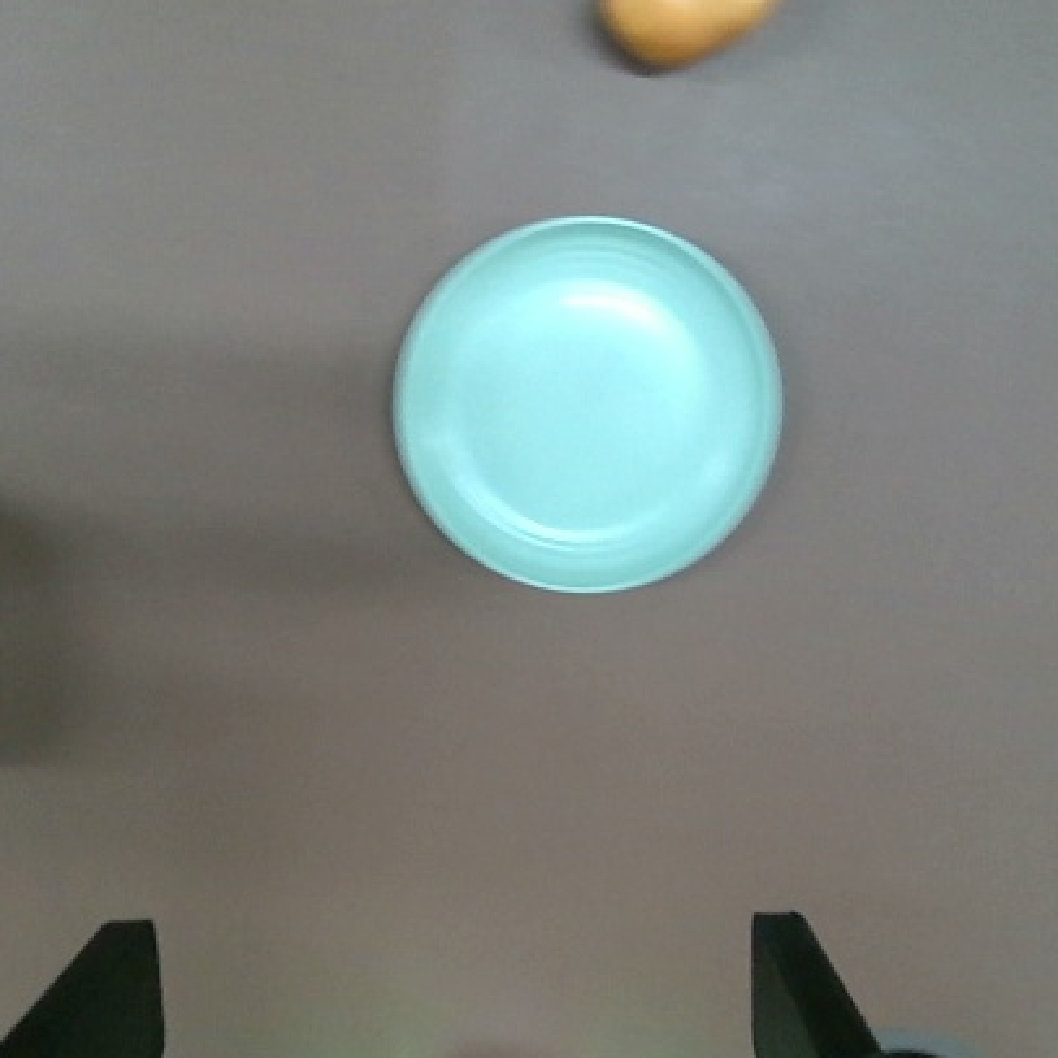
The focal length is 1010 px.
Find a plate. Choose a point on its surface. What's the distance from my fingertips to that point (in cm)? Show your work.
Where the fingertips would meet: at (466, 905), depth ≈ 15.5 cm
Plate: at (588, 388), depth ≈ 53.8 cm
Ahead = object depth - fingertip depth = 53.8 - 15.5 = 38.3 cm
Right of the fingertips ≈ 4.2 cm
Down from the fingertips ≈ -14.6 cm
Distance = √(ahead² + right² + down²) = √(38.3² + 4.2² + (-14.6)²) = 41.2 cm
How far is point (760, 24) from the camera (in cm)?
49.4
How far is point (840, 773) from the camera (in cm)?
61.6
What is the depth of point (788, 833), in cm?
62.9
